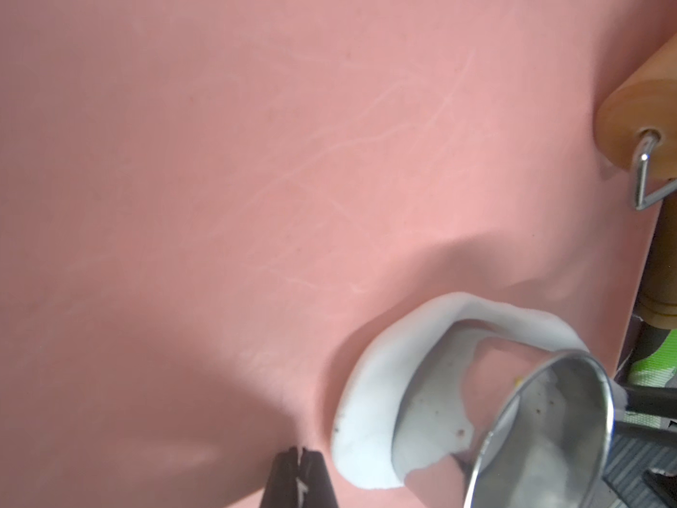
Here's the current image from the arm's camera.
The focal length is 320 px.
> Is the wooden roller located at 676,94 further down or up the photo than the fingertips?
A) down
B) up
B
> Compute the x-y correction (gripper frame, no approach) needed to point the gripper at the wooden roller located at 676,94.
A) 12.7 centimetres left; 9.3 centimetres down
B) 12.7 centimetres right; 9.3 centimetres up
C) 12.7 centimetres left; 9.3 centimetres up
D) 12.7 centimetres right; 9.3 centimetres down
B
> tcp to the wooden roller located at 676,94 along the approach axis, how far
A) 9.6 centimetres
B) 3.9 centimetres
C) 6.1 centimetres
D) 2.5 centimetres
C
